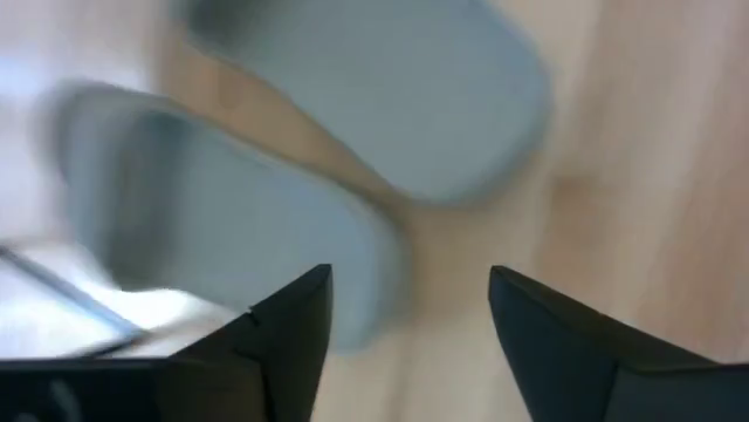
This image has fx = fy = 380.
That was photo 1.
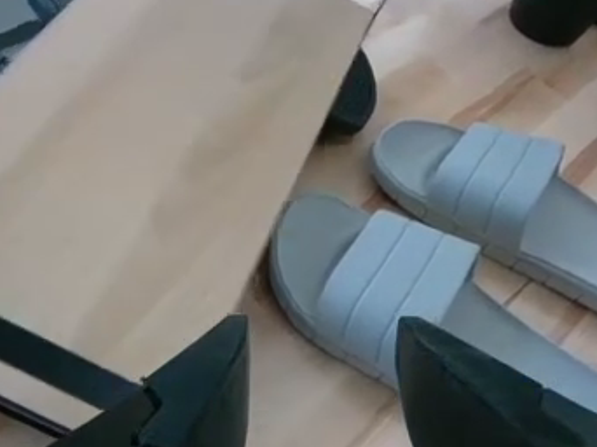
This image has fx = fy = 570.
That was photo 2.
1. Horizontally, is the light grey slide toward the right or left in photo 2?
right
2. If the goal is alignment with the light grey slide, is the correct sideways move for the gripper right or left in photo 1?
left
